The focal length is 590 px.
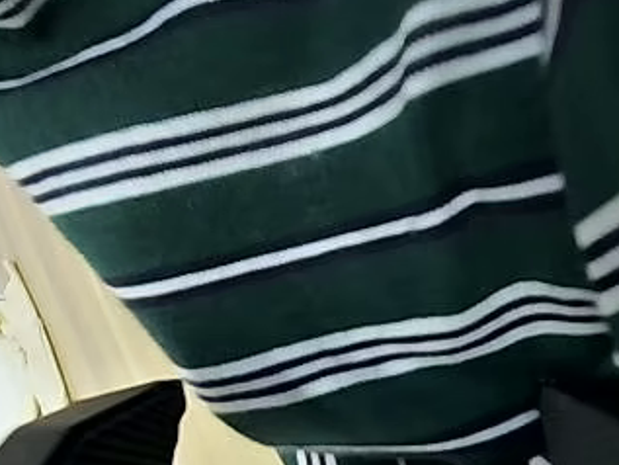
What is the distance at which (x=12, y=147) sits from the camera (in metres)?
0.12

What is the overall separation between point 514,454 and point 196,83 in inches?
3.35

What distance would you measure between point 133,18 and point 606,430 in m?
0.10

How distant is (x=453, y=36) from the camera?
0.09m

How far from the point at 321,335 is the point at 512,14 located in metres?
0.06

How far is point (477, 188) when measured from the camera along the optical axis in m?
0.09

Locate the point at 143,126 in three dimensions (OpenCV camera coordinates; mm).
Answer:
(-29, -18, 110)

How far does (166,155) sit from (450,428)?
0.07 meters

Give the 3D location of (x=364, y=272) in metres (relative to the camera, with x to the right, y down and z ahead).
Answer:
(0.009, 0.007, 0.101)

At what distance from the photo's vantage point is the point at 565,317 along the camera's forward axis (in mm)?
89

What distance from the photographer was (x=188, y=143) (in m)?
0.11

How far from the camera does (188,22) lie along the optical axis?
10.4 cm

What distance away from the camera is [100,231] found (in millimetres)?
118

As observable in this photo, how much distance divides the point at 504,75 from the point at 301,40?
3.3 centimetres

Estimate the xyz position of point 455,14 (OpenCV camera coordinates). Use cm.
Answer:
(2.0, -2.9, 8.5)

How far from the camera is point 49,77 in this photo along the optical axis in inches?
4.60

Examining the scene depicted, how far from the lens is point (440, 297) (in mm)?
97
